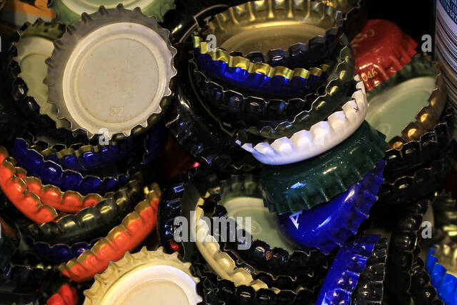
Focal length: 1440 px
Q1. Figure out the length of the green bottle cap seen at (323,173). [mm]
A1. 29 millimetres

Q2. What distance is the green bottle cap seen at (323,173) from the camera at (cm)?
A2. 30.7 centimetres

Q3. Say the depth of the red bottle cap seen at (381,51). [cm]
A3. 34.9 centimetres

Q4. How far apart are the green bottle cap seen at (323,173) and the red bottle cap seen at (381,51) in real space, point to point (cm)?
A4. 5.6 centimetres

